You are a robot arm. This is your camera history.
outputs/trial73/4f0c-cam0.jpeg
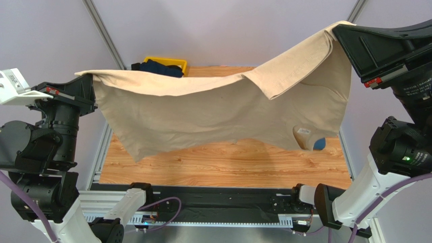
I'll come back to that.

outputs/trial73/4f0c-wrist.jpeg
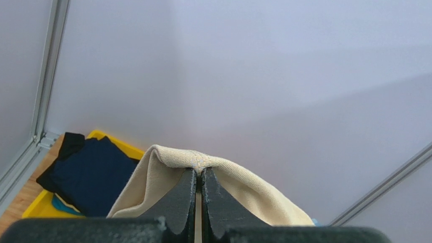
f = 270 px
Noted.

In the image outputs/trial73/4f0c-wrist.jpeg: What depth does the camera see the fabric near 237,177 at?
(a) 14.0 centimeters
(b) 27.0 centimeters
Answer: a
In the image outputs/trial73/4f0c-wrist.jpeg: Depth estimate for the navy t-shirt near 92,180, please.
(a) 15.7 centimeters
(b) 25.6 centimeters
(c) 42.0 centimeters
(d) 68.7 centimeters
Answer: d
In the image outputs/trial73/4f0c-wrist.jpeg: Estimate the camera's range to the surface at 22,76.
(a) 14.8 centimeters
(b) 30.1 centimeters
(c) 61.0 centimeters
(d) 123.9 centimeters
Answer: c
